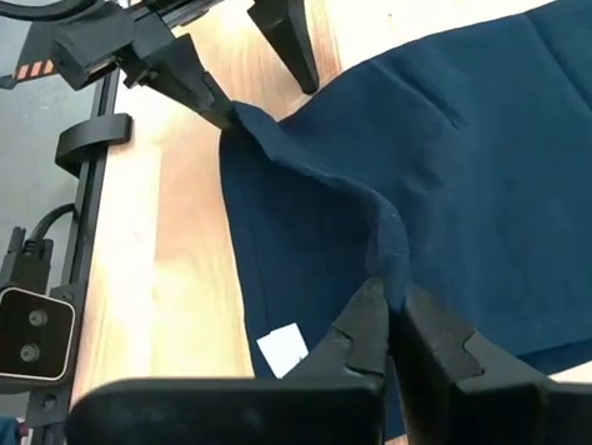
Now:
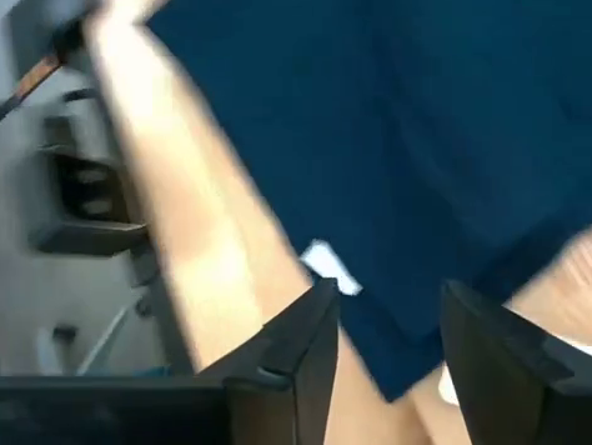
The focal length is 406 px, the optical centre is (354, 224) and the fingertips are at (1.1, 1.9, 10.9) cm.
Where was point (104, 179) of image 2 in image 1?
[52, 321]
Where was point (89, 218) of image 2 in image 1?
[15, 370]
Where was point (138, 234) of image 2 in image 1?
[57, 382]
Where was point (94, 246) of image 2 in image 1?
[5, 388]
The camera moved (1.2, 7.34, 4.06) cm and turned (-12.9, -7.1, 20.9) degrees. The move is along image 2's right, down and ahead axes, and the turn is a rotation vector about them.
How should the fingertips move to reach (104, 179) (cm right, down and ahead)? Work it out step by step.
In image 1: (52, 321)
Lens distortion: small
Corrected for the turn = (52, 321) rotated by (12.9, 7.1, -20.9) degrees = (167, 306)
Parallax in y = 306 − 179 = 127 px
Pixels from centre = 306 − 224 = 82 px
Depth = (focal length × move down − pixels from centre × move ahead) / parallax = (406 × 7.34 − 82 × 4.06) / 127 = (2980.04 − 332.92) / 127 = 2647.12 / 127 = 20.8 cm
Right of the camera ≈ -13.0 cm
Down from the camera ≈ -2.3 cm
Offset = (right, down, depth) − fingertips = (-13.0, -2.3, 20.8) − (1.1, 1.9, 10.9) = (-14.1, -4.2, 9.9) cm
Is that point where the fingertips would close? no
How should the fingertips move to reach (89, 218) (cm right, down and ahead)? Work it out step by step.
In image 1: (15, 370)
Lens distortion: small
Corrected for the turn = (15, 370) rotated by (12.9, 7.1, -20.9) degrees = (159, 352)
Parallax in y = 352 − 218 = 134 px
Pixels from centre = 352 − 224 = 128 px
Depth = (focal length × move down − pixels from centre × move ahead) / parallax = (406 × 7.34 − 128 × 4.06) / 134 = (2980.04 − 519.68) / 134 = 2460.36 / 134 = 18.4 cm
Right of the camera ≈ -12.2 cm
Down from the camera ≈ -0.3 cm
Offset = (right, down, depth) − fingertips = (-12.2, -0.3, 18.4) − (1.1, 1.9, 10.9) = (-13.3, -2.2, 7.5) cm
Is that point where the fingertips would close? no
